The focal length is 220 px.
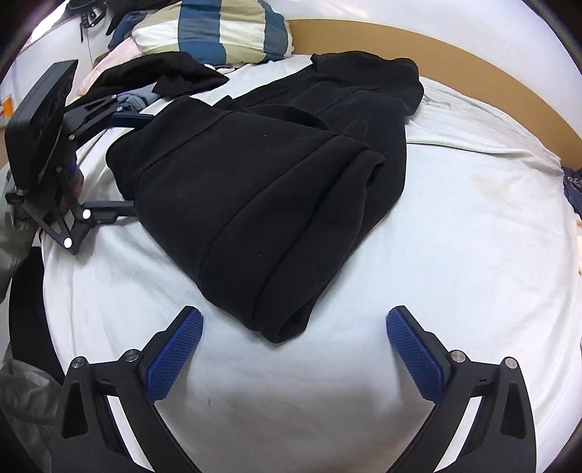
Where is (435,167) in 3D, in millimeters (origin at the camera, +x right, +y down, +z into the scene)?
(156, -87, 203)

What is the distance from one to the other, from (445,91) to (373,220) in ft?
2.703

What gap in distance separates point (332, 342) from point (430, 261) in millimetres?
87

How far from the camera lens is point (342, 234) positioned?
0.109m

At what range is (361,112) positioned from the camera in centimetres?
23.0

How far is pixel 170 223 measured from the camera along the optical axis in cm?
11.6

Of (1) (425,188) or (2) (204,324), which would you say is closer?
(2) (204,324)

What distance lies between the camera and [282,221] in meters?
0.105

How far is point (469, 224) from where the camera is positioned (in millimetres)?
154

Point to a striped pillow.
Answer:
[218, 33]

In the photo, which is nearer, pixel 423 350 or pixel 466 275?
pixel 423 350

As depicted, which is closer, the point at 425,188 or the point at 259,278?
the point at 259,278

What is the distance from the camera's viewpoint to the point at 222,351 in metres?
0.102

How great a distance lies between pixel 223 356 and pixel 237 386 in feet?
0.055

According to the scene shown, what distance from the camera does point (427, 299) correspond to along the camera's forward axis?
0.116 m

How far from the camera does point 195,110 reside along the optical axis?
15.5cm

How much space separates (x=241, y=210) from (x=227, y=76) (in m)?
0.605

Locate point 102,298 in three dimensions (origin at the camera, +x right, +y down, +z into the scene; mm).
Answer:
(-135, 37, 114)
